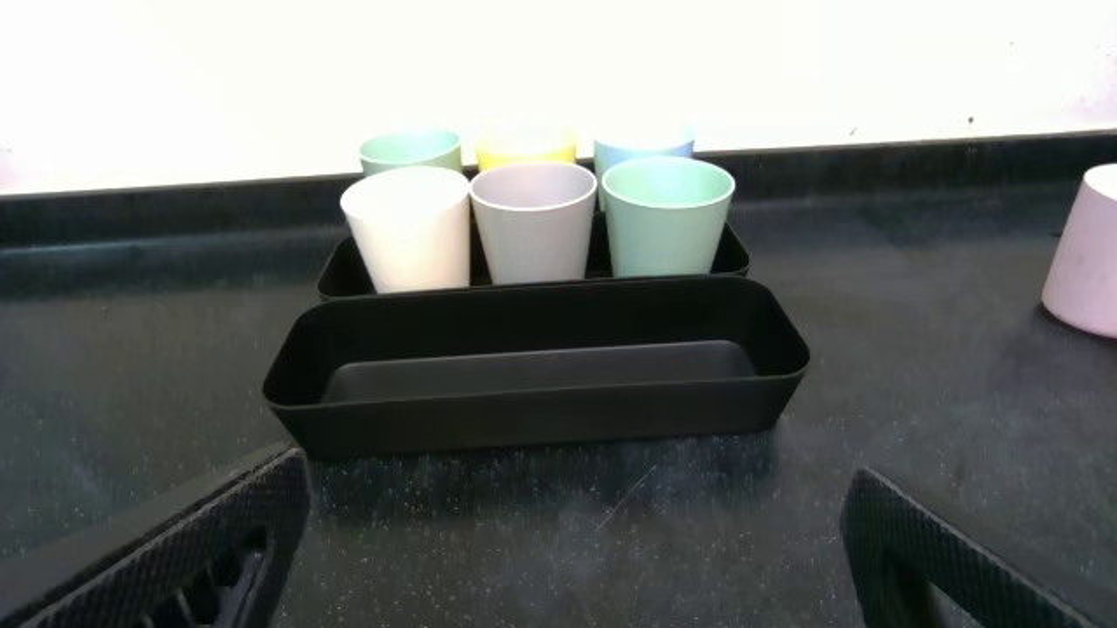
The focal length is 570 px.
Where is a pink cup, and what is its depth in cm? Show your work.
Position in the image: (1079, 290)
Endpoints: (1079, 189), (1079, 327)
Size in pixels = 327 - 189 = 138 px
True size ≈ 8.3 cm
Depth = focal length × true size / size in pixels = 570 × 8.3 / 138 = 34.3 cm
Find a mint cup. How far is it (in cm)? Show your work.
Position in the image: (646, 211)
Endpoints: (606, 218), (726, 213)
Size in pixels = √((726 - 606)² + (218 - 213)²) = 120 px
True size ≈ 7.1 cm
Depth = focal length × true size / size in pixels = 570 × 7.1 / 120 = 33.7 cm
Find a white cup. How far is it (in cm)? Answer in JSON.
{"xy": [405, 194], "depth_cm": 38.1}
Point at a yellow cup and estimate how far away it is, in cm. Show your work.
Position in the image: (526, 145)
Endpoints: (477, 152), (574, 142)
Size in pixels = √((574 - 477)² + (152 - 142)²) = 98 px
True size ≈ 7.9 cm
Depth = focal length × true size / size in pixels = 570 × 7.9 / 98 = 45.9 cm
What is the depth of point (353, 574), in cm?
23.5
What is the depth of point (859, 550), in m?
0.09
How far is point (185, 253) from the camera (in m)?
0.50
